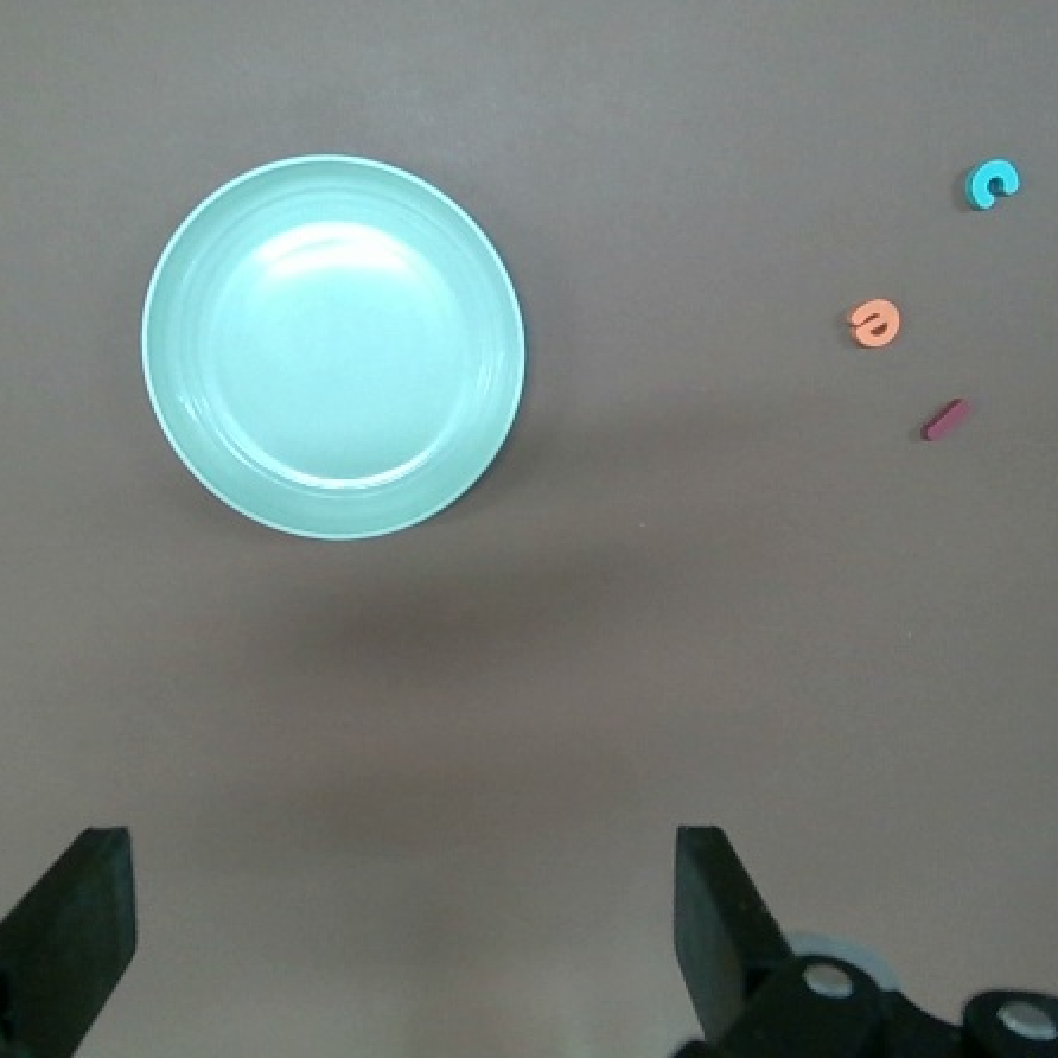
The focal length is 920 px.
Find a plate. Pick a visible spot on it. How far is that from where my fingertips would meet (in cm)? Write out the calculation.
Where the fingertips would meet: at (407, 846), depth ≈ 16.4 cm
Plate: at (333, 340), depth ≈ 49.2 cm
Ahead = object depth − fingertip depth = 49.2 − 16.4 = 32.8 cm
Right of the fingertips ≈ -6.0 cm
Down from the fingertips ≈ -14.7 cm
Straight-line distance = √(ahead² + right² + down²) = √(32.8² + (-6.0)² + (-14.7)²) = 36.4 cm
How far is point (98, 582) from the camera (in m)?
0.526
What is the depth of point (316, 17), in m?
0.459
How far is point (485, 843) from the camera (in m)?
0.571
